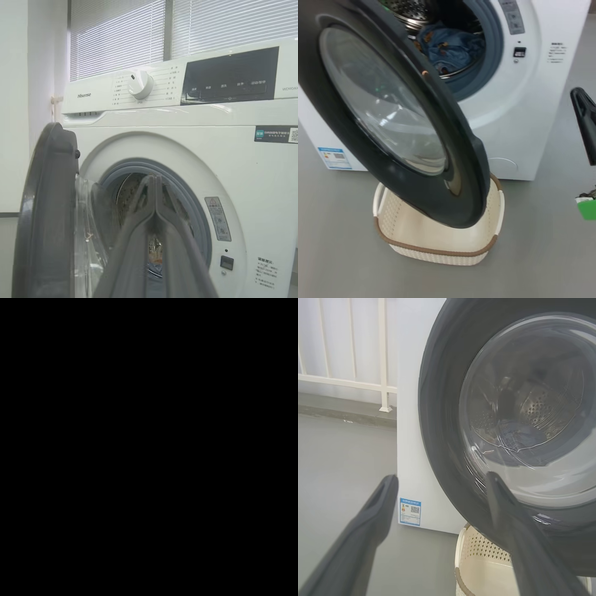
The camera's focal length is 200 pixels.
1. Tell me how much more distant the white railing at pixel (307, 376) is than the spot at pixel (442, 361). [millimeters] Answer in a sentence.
Taking the spot at pixel (442, 361) as the reference, the white railing at pixel (307, 376) is farther away by 782 mm.
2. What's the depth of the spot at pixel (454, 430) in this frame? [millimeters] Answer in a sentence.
Seen from the camera, the spot at pixel (454, 430) lies at a depth of 456 mm.
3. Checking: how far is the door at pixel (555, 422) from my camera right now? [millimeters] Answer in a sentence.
The depth at the door at pixel (555, 422) is 448 mm.
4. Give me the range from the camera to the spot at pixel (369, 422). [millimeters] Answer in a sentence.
From the lens, the spot at pixel (369, 422) is about 1202 mm away.
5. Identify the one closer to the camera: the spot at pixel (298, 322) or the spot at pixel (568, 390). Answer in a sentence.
Comparing the spot at pixel (298, 322) and the spot at pixel (568, 390), the smaller distance from the camera belongs to the spot at pixel (568, 390).
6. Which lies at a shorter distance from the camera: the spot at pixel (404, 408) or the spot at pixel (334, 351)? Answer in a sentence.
Between the spot at pixel (404, 408) and the spot at pixel (334, 351), the lens is nearest to the spot at pixel (404, 408).
